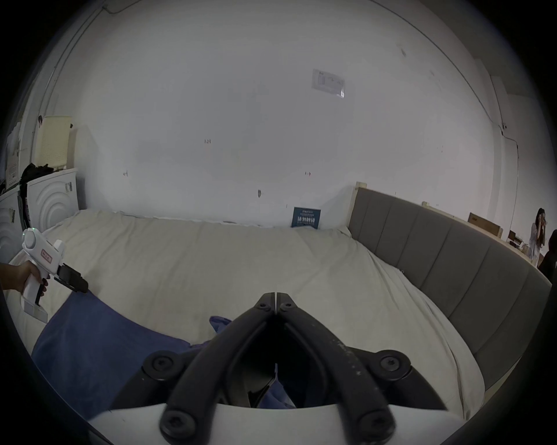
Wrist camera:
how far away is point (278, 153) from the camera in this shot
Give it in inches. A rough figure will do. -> 35in
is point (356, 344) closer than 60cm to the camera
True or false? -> true
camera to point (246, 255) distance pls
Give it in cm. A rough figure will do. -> 60cm
